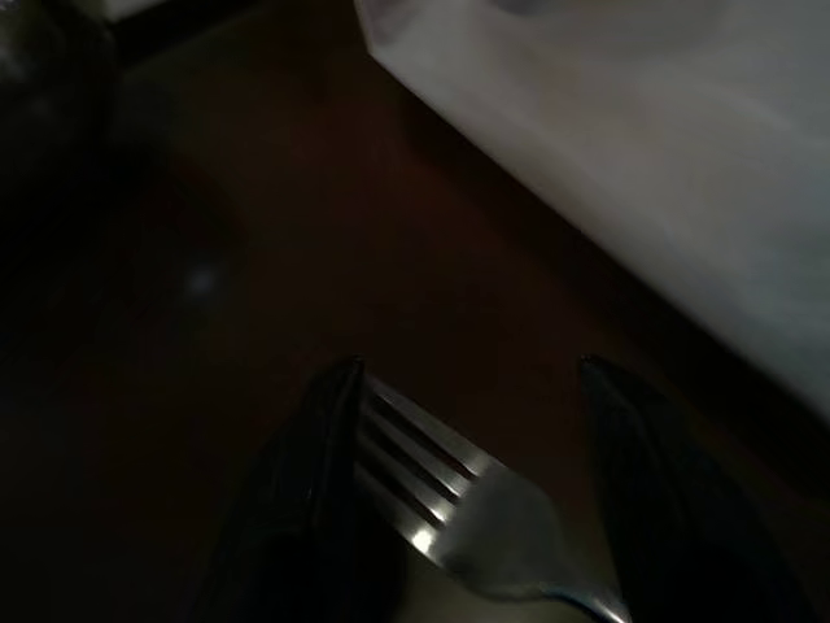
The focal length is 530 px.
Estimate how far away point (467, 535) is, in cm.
10.1
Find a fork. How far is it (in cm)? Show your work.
Pixel: (480, 505)
Endpoints: (447, 573), (515, 472)
Size in the image = sqrt((515 - 447)^2 + (573 - 472)^2) = 122 px
Real size: about 2.3 cm
Depth = focal length * real size / size in the image = 530 * 2.3 / 122 = 10.0 cm
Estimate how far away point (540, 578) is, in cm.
9.6
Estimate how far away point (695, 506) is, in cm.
6.9
